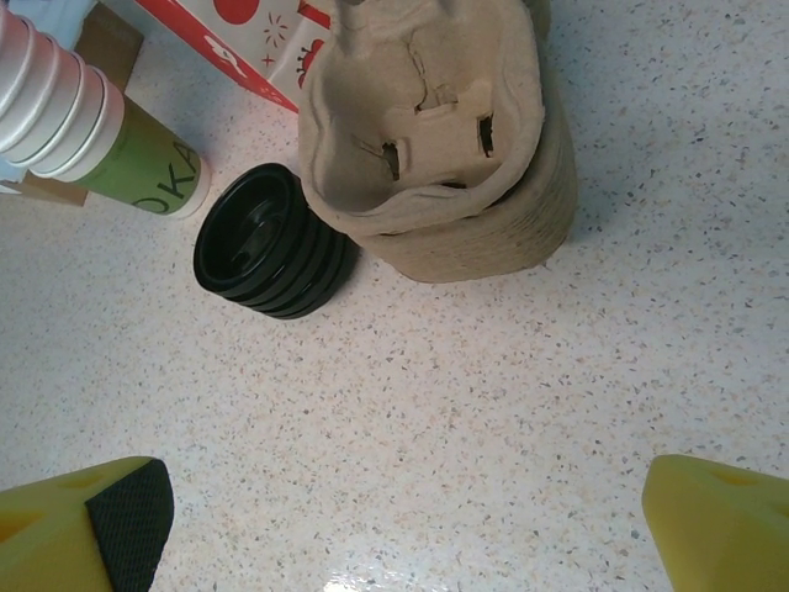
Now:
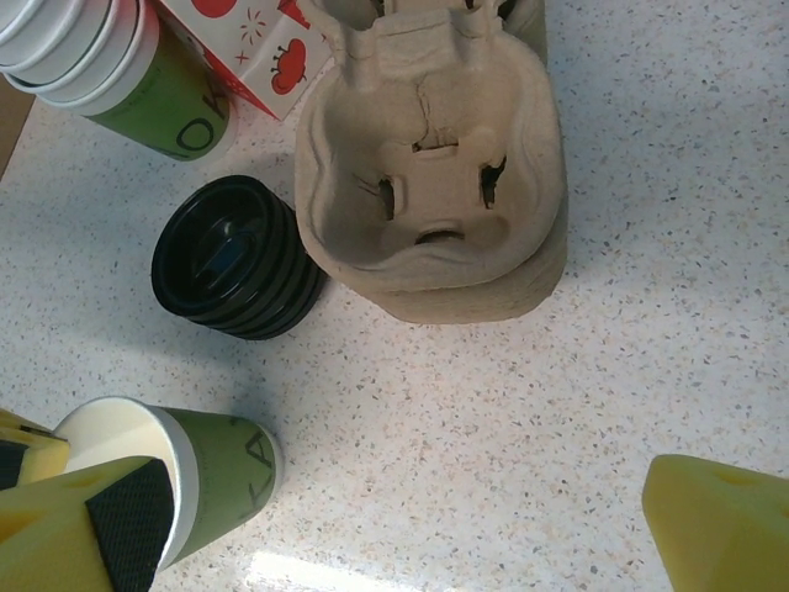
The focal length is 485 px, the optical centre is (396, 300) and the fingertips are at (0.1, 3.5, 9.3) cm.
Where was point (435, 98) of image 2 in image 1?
[427, 54]
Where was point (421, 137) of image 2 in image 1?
[421, 99]
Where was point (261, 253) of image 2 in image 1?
[284, 227]
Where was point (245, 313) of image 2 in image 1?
[273, 288]
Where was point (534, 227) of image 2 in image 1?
[517, 153]
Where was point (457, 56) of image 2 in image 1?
[441, 8]
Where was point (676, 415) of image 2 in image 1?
[717, 364]
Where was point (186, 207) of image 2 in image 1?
[224, 198]
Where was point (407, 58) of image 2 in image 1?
[394, 18]
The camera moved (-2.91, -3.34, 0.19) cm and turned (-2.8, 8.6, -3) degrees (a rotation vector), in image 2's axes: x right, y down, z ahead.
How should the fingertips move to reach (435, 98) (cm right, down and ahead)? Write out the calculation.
Same point in image 1: (427, 54)
Lens distortion: small
Corrected for the turn = (427, 54) rotated by (2.8, -8.6, 3) degrees = (368, 24)
Disparity in y = 24 − 98 = -74 px
Pixels from centre = 24 − 300 = -276 px
Depth = (focal length × move down − pixels from centre × move ahead) ÷ disparity = (485 × (-3.34) − (-276) × 0.19) ÷ (-74) = (-1619.9 − (-52.44)) ÷ (-74) = -1567.46 ÷ (-74) = 21.2 cm
Right of the camera = (x − centre x) × depth ÷ focal length = (435 − 396) × 21.2 ÷ 485 = 1.7 cm
Down from the camera = (y − centre y) × depth ÷ focal length = (98 − 300) × 21.2 ÷ 485 = -8.8 cm
From the fingertips = (right, down, depth) − fingertips = (1.7, -8.8, 21.2) − (0.1, 3.5, 9.3) = (1.6, -12.3, 11.9) cm
Between the fingers? no
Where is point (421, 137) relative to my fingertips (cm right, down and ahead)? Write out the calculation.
Same point in image 1: (421, 99)
Lens distortion: small
Corrected for the turn = (421, 99) rotated by (2.8, -8.6, 3) degrees = (359, 70)
Disparity in y = 70 − 137 = -67 px
Pixels from centre = 70 − 300 = -230 px
Depth = (focal length × move down − pixels from centre × move ahead) ÷ disparity = (485 × (-3.34) − (-230) × 0.19) ÷ (-67) = (-1619.9 − (-43.7)) ÷ (-67) = -1576.2 ÷ (-67) = 23.5 cm
Right of the camera = (x − centre x) × depth ÷ focal length = (421 − 396) × 23.5 ÷ 485 = 1.2 cm
Down from the camera = (y − centre y) × depth ÷ focal length = (137 − 300) × 23.5 ÷ 485 = -7.9 cm
From the fingertips = (right, down, depth) − fingertips = (1.2, -7.9, 23.5) − (0.1, 3.5, 9.3) = (1.1, -11.4, 14.2) cm
Between the fingers? no
